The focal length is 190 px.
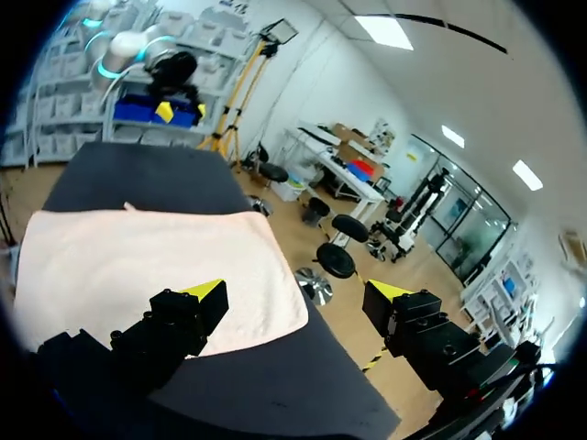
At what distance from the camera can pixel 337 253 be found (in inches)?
51.16

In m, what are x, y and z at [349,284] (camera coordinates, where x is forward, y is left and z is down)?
(1.601, -0.461, 0.598)

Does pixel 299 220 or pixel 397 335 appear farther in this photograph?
pixel 299 220

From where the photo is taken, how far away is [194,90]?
32.0 centimetres

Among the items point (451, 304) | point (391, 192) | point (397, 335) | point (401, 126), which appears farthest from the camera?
point (391, 192)

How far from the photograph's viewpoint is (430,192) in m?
2.032

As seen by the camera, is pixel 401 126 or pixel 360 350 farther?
pixel 401 126

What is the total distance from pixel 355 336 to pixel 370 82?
3450 millimetres

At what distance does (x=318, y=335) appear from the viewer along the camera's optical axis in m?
0.352

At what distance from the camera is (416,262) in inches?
102.73

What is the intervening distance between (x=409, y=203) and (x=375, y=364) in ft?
6.656

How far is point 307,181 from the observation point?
104.14 inches

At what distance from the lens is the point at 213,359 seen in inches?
8.85

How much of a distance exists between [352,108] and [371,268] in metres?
2.446

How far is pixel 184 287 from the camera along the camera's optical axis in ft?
0.974

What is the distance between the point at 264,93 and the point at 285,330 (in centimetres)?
248.3

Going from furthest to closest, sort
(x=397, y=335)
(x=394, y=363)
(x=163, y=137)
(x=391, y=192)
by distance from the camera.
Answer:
1. (x=391, y=192)
2. (x=163, y=137)
3. (x=394, y=363)
4. (x=397, y=335)

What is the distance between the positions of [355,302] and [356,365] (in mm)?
1241

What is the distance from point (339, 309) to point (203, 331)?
4.791 feet

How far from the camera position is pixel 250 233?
1.613ft

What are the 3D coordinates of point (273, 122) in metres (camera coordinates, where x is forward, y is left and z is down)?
(2.358, 0.323, -1.270)

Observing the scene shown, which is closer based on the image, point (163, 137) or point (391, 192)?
point (163, 137)

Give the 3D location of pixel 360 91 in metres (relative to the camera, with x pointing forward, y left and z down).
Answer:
(2.534, -1.021, -2.045)
